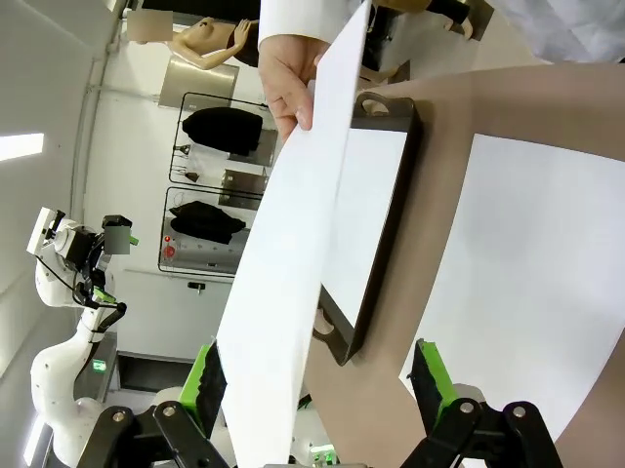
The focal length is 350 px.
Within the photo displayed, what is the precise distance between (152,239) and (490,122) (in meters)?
4.355

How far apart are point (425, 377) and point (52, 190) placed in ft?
12.590

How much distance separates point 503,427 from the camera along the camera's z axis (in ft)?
0.277

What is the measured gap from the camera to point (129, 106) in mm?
3515

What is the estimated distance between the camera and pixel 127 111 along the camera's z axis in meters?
3.526

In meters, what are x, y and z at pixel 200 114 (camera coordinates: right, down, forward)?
(-1.216, -1.402, 3.449)

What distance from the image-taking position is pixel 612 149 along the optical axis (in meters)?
0.180

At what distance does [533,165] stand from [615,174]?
8.2cm

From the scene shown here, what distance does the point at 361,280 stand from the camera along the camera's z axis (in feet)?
1.716

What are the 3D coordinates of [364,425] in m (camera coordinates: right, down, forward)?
(0.072, 0.261, 0.462)

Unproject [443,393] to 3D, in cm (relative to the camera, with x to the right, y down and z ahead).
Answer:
(4.1, 4.6, 9.9)

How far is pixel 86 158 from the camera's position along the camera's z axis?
3506mm

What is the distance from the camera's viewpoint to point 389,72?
213.0 cm

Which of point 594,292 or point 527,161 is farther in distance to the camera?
point 527,161

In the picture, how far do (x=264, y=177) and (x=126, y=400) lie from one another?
3536 millimetres

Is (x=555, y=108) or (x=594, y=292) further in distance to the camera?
(x=555, y=108)

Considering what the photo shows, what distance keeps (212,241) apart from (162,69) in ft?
7.218

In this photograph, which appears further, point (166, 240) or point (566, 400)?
point (166, 240)

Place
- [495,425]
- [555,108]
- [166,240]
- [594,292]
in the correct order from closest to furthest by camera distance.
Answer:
[495,425]
[594,292]
[555,108]
[166,240]

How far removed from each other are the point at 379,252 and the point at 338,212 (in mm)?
205

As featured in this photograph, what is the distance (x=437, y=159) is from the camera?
0.386m

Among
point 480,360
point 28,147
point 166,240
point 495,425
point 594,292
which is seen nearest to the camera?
point 495,425

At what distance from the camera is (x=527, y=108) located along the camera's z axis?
26.0 centimetres
